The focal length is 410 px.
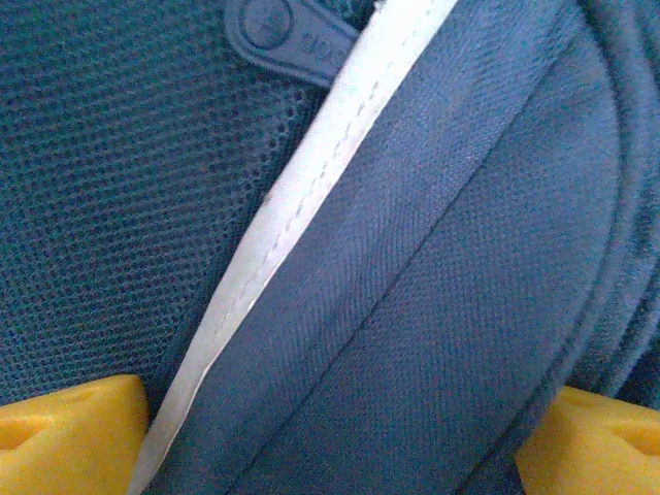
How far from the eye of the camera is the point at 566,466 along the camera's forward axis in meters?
0.07

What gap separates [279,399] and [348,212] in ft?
0.14

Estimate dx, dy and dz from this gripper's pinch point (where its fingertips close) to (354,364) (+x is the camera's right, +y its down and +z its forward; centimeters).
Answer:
(0.6, -1.0, -0.8)

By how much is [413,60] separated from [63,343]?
9.4 cm

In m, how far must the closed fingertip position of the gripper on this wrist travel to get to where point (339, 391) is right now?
0.009

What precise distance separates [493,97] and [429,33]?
0.056 feet

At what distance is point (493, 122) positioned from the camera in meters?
0.08

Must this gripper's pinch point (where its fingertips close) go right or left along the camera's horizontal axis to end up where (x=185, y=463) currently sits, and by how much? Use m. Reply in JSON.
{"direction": "left", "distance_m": 0.031}

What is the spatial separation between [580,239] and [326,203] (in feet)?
0.17

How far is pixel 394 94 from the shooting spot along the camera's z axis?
76 mm

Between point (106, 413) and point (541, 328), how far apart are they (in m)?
0.09

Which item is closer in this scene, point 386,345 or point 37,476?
point 37,476

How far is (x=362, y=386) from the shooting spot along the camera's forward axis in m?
0.09

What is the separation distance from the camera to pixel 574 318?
0.263 feet

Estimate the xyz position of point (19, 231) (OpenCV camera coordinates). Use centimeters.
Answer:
(-6.3, -0.4, 8.3)

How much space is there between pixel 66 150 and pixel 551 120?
0.10m

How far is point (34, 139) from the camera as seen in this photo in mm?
79

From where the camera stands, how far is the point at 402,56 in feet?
0.25

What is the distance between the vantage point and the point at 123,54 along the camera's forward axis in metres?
0.07

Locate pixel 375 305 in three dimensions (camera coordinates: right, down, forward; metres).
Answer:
(0.011, 0.011, 0.085)

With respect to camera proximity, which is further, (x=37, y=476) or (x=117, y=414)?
(x=117, y=414)

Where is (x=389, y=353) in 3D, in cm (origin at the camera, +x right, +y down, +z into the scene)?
(1.4, 2.1, 8.5)

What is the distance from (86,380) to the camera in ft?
0.30

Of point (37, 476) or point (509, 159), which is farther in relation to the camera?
point (509, 159)
